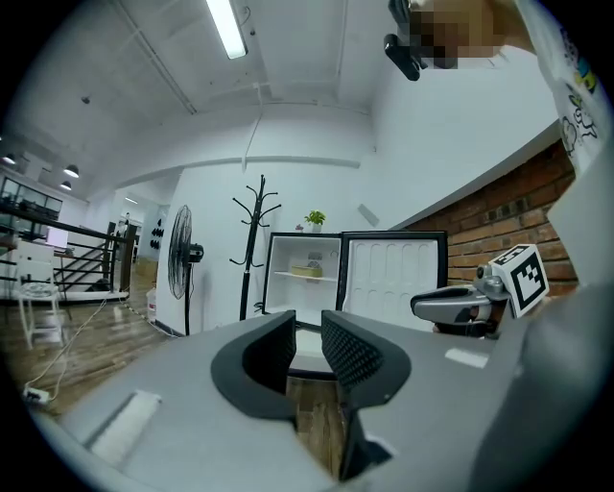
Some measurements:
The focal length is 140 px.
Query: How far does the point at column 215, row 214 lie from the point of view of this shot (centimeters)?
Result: 134.5 cm
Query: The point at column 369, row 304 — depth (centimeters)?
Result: 51.8 cm
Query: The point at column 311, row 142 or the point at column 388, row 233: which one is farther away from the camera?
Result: the point at column 311, row 142
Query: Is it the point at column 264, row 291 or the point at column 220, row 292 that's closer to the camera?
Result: the point at column 264, row 291
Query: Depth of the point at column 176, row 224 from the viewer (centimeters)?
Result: 92.3 cm
